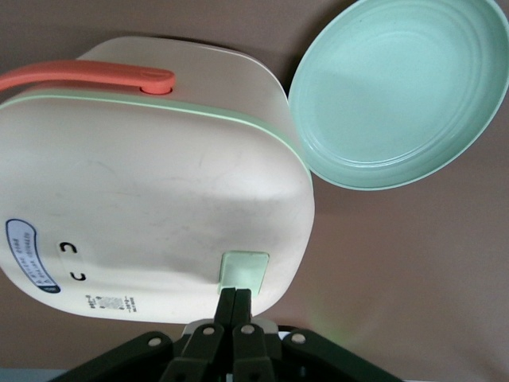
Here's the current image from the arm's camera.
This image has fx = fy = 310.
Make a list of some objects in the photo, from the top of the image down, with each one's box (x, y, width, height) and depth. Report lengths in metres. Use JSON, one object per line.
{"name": "mint green plate", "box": [289, 0, 220, 190], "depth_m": 0.295}
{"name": "white lunch box", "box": [0, 37, 314, 286], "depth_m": 0.141}

